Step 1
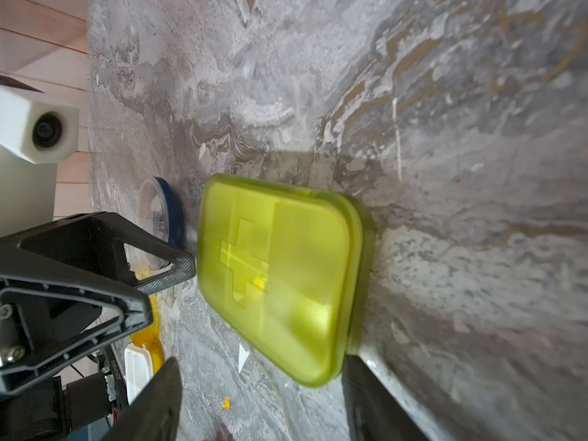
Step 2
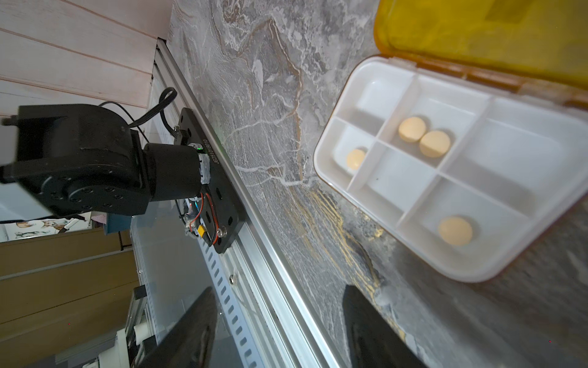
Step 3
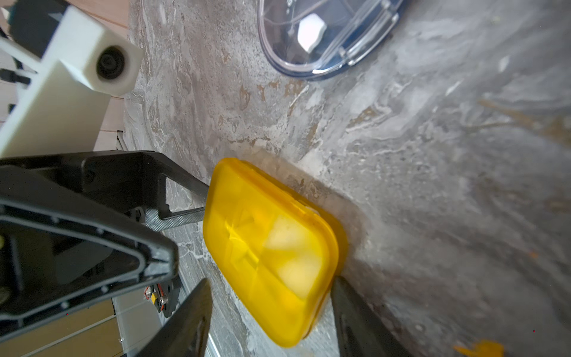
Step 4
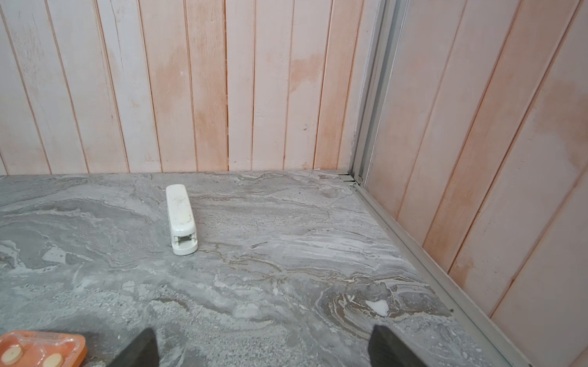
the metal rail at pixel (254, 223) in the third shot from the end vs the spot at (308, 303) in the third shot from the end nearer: the spot at (308, 303) in the third shot from the end
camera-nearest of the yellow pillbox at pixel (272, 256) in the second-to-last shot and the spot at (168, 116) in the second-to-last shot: the yellow pillbox at pixel (272, 256) in the second-to-last shot
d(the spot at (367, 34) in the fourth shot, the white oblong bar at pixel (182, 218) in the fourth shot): 0.446 m
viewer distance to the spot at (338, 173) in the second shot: 0.120 m
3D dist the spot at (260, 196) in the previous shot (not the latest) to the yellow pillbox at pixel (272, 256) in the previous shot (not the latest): 0.029 m
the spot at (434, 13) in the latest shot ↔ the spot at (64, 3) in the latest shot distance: 0.586 m
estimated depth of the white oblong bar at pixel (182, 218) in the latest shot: 0.302 m
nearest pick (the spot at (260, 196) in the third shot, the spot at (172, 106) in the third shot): the spot at (260, 196) in the third shot
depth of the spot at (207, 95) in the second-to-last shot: 0.179 m
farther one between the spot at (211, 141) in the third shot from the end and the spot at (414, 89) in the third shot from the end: the spot at (211, 141) in the third shot from the end
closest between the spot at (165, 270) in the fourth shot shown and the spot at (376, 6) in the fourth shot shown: the spot at (165, 270) in the fourth shot shown
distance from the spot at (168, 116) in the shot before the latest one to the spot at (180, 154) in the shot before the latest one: 0.054 m
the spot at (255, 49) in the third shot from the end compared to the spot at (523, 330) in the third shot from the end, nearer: the spot at (523, 330) in the third shot from the end
